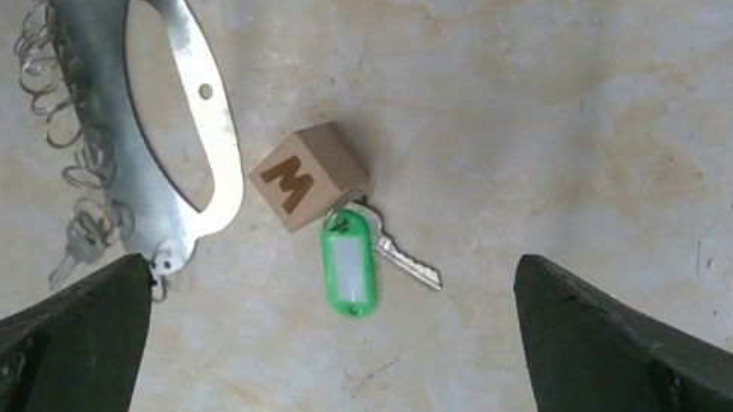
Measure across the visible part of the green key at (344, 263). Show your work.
Real span ≈ 2.2 cm
Edge pixels: (325, 265), (375, 261)
Span in pixels = √((375 - 325)² + (265 - 261)²) = 50 px
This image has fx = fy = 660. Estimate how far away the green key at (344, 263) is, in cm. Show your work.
Depth = focal length · real span / span in pixels = 660 · 2.2 / 50 = 29.0 cm
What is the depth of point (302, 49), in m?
0.28
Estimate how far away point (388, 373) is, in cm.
28.7
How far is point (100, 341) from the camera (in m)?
0.11
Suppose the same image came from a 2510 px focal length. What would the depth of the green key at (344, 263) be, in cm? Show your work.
Depth = focal length · real span / span in pixels = 2510 · 2.2 / 50 = 110.4 cm
